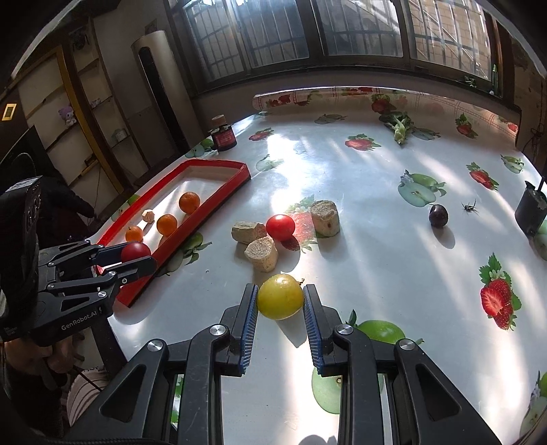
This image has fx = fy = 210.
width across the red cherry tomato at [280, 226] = 3.4 centimeters
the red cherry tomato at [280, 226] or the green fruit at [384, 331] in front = the green fruit
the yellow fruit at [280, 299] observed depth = 11.0 centimeters
